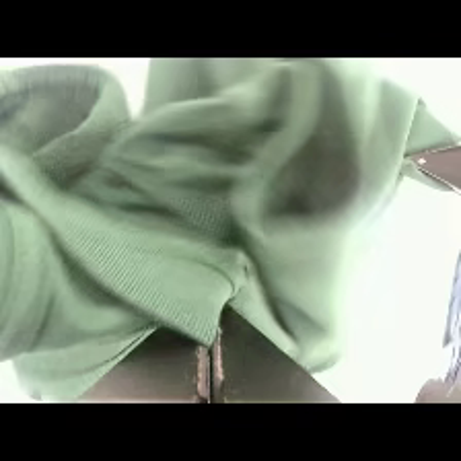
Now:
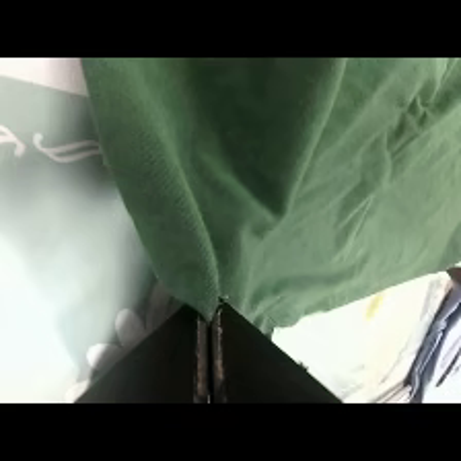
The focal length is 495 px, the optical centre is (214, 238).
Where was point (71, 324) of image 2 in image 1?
out of view
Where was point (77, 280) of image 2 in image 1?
out of view
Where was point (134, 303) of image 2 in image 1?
out of view
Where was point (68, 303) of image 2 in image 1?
out of view
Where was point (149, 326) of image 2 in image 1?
out of view
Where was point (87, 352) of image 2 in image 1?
out of view
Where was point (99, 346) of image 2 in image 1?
out of view
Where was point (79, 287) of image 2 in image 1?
out of view
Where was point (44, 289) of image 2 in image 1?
out of view
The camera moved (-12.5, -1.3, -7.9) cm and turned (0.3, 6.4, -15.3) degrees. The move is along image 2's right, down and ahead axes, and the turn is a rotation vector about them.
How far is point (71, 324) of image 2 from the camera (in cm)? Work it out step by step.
Same point in image 1: out of view, so can't triangulate
Depth: about 20.9 cm
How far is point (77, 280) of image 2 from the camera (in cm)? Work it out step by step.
Same point in image 1: out of view, so can't triangulate
Depth: about 20.3 cm
